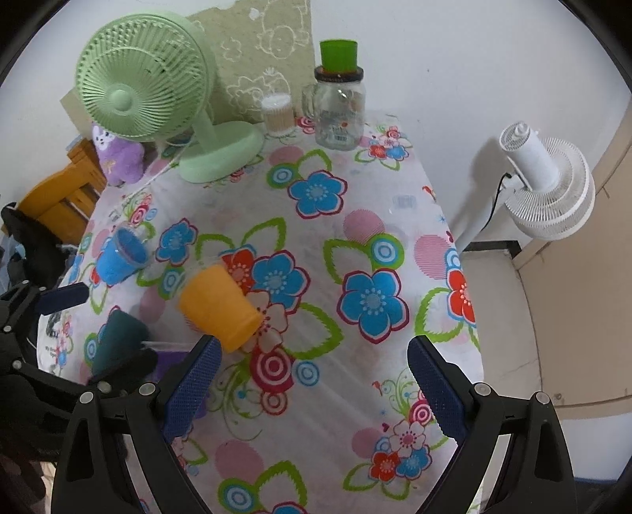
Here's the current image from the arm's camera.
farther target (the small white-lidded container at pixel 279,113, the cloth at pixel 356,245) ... the small white-lidded container
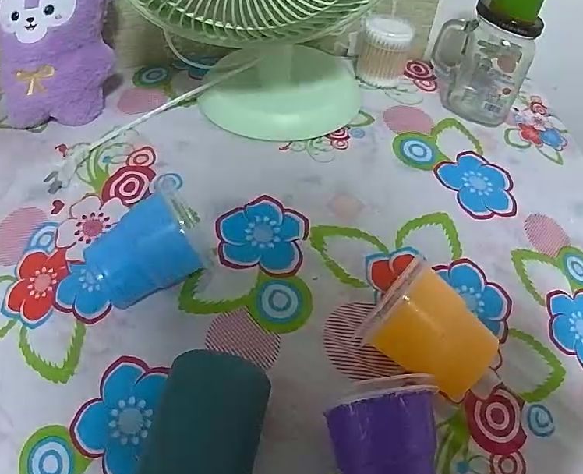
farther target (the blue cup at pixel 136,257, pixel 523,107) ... pixel 523,107
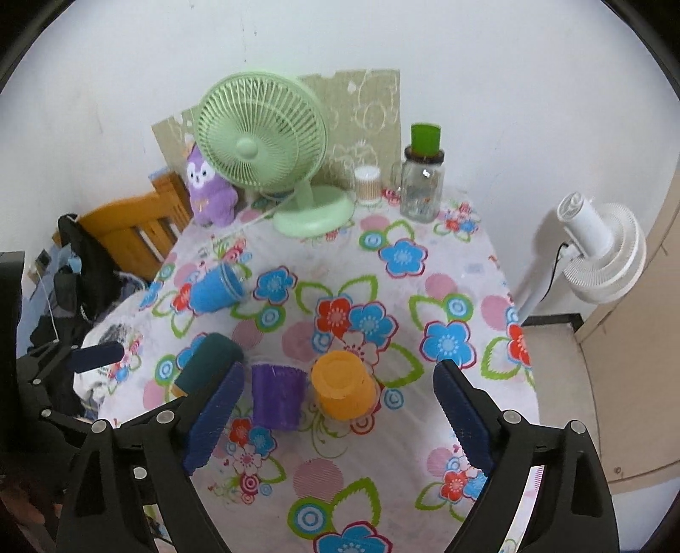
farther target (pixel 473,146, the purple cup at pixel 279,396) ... pixel 473,146
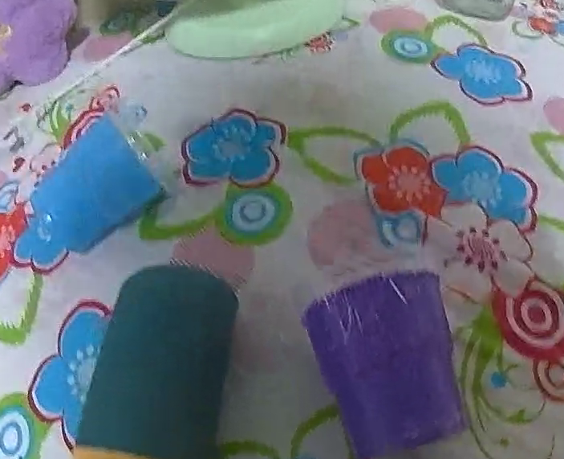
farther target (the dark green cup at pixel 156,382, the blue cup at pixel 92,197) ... the blue cup
